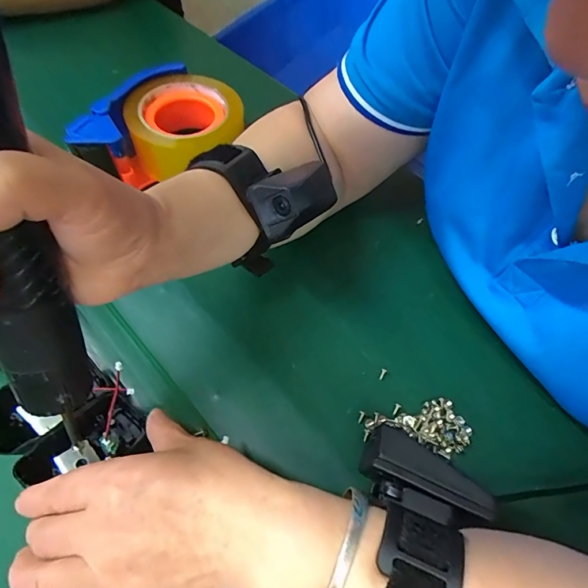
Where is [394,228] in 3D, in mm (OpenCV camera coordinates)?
(92, -60, 362)

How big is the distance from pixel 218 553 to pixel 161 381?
0.14m

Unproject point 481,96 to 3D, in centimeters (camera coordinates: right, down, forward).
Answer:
(10.5, -11.1, 22.1)

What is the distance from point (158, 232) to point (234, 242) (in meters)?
0.06

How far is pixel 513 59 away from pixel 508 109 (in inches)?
0.95

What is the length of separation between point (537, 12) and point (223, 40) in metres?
0.83

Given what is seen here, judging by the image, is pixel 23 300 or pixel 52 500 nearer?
pixel 23 300

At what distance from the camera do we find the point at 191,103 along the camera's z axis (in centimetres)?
38.4

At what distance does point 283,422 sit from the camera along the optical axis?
0.27 metres

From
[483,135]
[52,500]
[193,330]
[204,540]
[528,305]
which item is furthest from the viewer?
[193,330]

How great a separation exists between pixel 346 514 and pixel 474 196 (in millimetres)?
203

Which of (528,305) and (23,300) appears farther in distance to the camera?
(528,305)

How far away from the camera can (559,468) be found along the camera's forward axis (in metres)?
0.25

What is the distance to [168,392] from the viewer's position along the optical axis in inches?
11.37

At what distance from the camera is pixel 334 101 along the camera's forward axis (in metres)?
0.30

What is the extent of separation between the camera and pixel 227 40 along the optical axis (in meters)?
0.85

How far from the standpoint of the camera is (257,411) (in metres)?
0.27

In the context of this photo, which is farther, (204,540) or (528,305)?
(528,305)

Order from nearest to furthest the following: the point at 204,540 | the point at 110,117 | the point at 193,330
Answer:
1. the point at 204,540
2. the point at 193,330
3. the point at 110,117

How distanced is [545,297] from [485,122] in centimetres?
11.5

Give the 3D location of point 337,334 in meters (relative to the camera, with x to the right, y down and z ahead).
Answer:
(0.035, 0.032, 0.314)

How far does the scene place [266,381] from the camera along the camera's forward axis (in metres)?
0.29

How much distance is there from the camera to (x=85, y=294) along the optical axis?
0.615 feet
